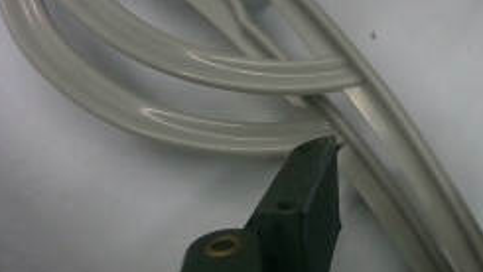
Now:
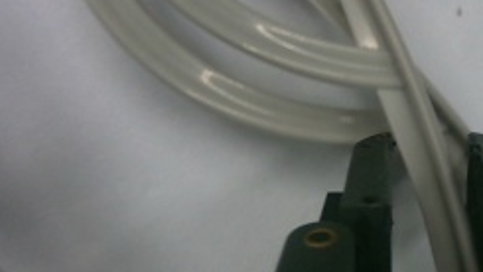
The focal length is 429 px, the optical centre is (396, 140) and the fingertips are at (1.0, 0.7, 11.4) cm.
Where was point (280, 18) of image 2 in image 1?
[209, 45]
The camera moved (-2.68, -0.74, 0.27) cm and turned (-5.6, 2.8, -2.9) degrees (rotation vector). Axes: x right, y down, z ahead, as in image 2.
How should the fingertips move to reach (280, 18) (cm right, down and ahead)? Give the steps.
In image 1: (209, 45)
Lens distortion: small
With the camera's turn undone = (209, 45) rotated by (5.6, -2.8, 2.9) degrees = (184, -13)
Shift in x = 184 − 280 = -96 px
Pixels from centre = 184 − 396 = -212 px
Depth = (focal length × move right − pixels from centre × move ahead) ÷ shift = (429 × (-2.68) − (-212) × 0.27) ÷ (-96) = (-1149.72 − (-57.24)) ÷ (-96) = -1092.48 ÷ (-96) = 11.4 cm
Right of the camera = (x − centre x) × depth ÷ focal length = (280 − 396) × 11.4 ÷ 429 = -3.1 cm
Down from the camera = (y − centre y) × depth ÷ focal length = (18 − 140) × 11.4 ÷ 429 = -3.2 cm
From the fingertips = (right, down, depth) − fingertips = (-3.1, -3.2, 11.4) − (1.0, 0.7, 11.4) = (-4.1, -3.9, 0.0) cm
Would closing now pinch that exact spot? no
